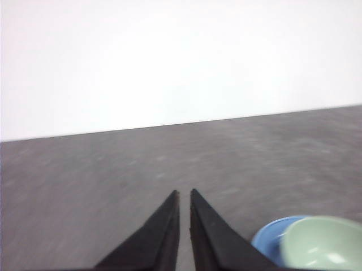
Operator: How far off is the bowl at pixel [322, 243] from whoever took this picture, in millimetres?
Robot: 345 mm
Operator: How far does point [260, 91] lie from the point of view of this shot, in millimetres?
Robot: 846 mm
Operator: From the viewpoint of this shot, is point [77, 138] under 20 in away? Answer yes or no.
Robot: No
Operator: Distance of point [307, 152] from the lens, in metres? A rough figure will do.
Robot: 0.65 m
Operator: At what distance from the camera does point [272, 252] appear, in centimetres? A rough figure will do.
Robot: 36 cm
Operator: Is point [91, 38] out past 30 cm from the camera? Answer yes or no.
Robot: Yes
